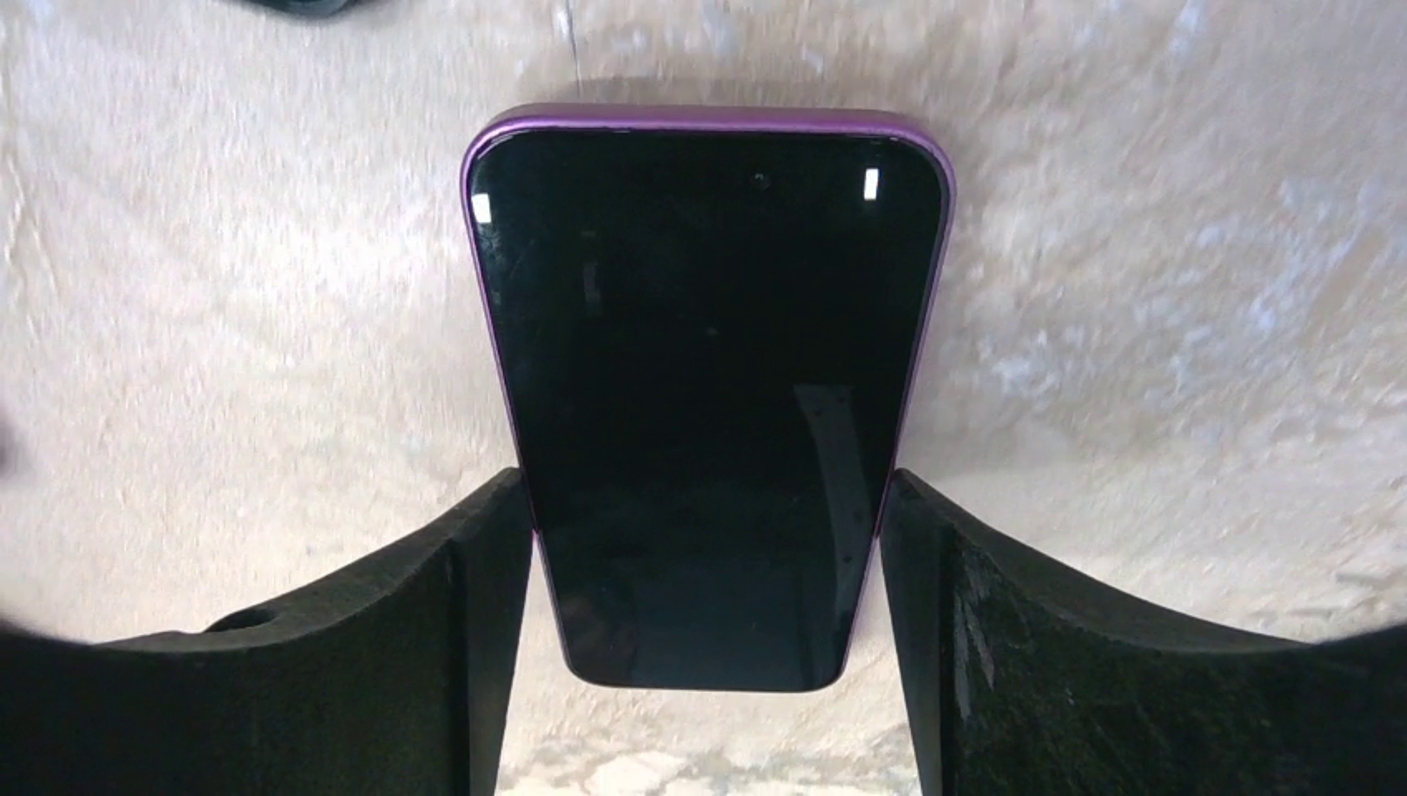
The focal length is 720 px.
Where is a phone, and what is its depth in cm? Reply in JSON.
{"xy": [704, 382], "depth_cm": 12.3}
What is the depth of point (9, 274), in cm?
13.4
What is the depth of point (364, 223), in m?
0.124
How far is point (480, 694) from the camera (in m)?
0.111
